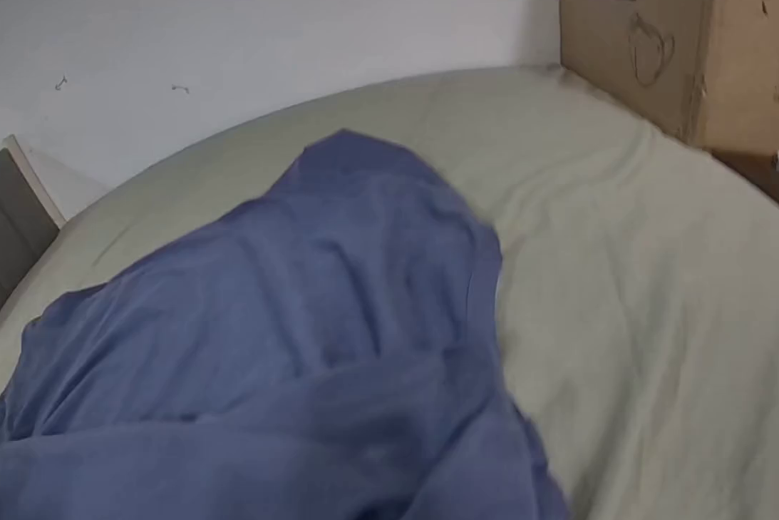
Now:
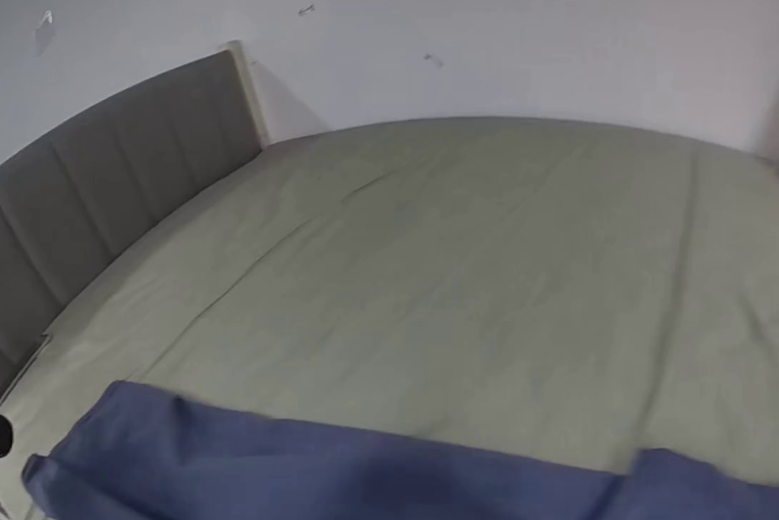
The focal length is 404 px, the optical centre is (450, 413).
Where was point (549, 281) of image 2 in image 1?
[228, 272]
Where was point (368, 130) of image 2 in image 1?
[139, 177]
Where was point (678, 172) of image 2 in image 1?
[412, 106]
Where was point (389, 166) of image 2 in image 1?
[141, 211]
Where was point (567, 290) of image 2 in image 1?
[243, 274]
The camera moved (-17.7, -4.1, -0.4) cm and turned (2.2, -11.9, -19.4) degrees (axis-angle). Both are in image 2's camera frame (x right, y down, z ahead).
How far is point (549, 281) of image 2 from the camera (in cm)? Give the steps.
Match in image 1: (228, 272)
Lens distortion: too large to triangulate
Depth ≈ 36.8 cm
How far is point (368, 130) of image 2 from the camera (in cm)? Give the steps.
Match in image 1: (139, 177)
Lens distortion: too large to triangulate
Depth ≈ 86.2 cm
